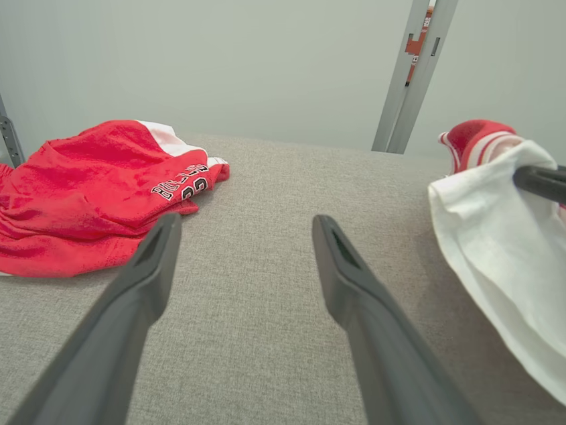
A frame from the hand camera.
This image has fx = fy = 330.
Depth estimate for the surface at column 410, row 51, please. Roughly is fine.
27 inches.

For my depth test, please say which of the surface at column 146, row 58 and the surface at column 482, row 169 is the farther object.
The surface at column 146, row 58.

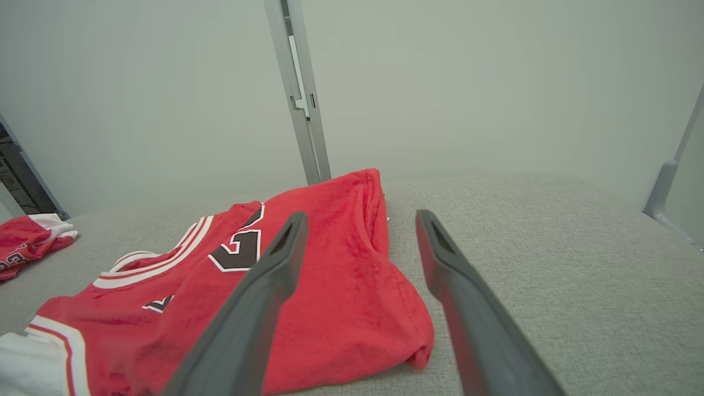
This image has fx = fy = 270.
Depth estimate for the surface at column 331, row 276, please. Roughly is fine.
10 inches.

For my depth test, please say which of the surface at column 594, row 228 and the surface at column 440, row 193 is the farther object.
The surface at column 440, row 193.

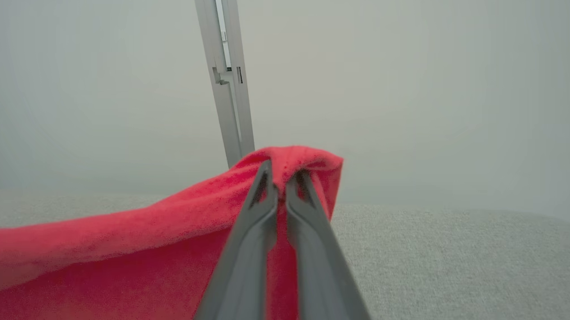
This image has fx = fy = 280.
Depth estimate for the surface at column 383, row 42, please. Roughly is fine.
20 inches.

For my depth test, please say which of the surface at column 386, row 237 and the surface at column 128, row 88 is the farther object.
The surface at column 128, row 88.

